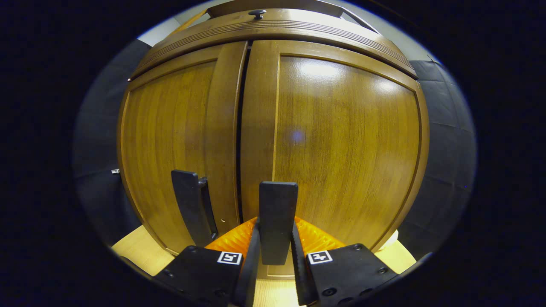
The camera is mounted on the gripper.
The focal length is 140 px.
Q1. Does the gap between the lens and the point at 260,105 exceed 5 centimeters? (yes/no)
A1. yes

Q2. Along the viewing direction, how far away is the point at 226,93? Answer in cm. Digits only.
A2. 11.3

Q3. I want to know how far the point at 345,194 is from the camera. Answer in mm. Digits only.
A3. 146

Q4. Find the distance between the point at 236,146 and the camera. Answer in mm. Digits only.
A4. 126

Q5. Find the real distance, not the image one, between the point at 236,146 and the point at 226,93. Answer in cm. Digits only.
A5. 6.0

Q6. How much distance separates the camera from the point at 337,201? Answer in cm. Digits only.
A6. 14.9

